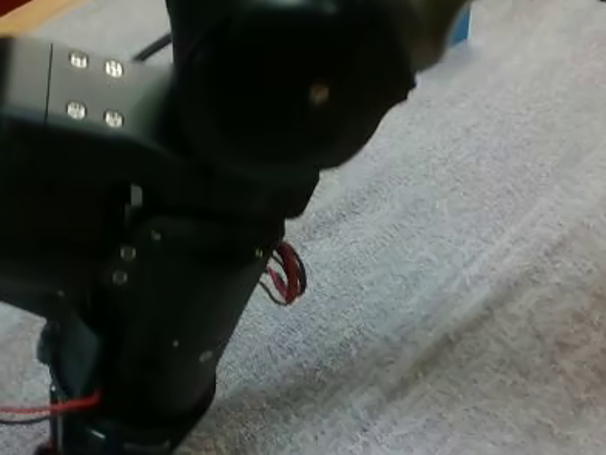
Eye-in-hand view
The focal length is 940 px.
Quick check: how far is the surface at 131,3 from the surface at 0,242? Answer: My estimate is 54.7 cm.
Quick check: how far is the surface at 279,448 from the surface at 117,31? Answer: My estimate is 41.8 cm.
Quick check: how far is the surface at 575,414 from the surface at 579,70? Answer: My estimate is 30.1 cm.
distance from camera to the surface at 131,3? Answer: Estimated at 79.4 cm.
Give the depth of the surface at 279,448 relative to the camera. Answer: I'd estimate 47.5 cm.
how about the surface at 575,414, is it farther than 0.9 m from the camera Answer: No.
